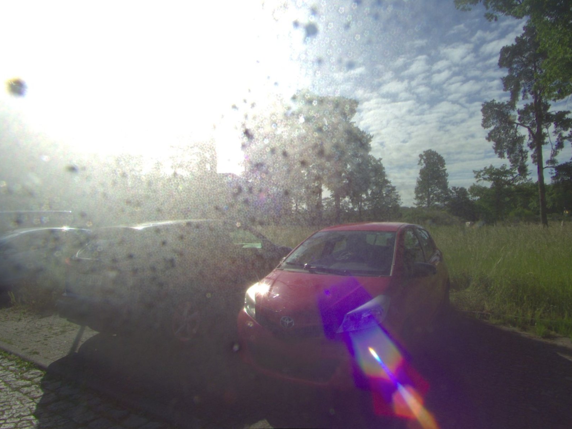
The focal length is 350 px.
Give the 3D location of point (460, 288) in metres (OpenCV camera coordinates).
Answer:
(3.37, 1.38, 6.73)

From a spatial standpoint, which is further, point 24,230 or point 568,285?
point 24,230

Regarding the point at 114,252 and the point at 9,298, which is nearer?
the point at 114,252

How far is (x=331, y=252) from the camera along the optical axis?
5110 mm

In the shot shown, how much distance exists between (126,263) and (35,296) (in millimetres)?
4573

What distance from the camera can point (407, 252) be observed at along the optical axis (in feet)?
12.3

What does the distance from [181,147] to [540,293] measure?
71.4 metres

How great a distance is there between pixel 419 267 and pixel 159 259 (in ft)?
9.71

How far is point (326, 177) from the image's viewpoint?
57.9 metres

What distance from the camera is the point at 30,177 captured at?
43441 millimetres

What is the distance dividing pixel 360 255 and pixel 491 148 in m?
43.2

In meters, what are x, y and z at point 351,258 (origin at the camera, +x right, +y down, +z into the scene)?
(0.96, 0.62, 5.11)

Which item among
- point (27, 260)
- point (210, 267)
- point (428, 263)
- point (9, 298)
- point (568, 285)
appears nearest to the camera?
point (428, 263)

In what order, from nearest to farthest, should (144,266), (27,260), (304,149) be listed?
(144,266)
(27,260)
(304,149)

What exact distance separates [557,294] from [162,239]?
19.6 feet

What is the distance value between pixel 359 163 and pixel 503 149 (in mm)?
17110

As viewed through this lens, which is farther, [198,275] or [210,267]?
[210,267]

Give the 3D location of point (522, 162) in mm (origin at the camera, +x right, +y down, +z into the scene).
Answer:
(26483, -5624, 39340)

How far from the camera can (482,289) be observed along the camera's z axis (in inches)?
237

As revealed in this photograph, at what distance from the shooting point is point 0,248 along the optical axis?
323 inches

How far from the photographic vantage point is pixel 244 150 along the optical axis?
50.6 m

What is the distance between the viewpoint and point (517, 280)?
5.68 meters

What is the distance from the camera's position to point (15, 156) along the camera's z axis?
1160 inches
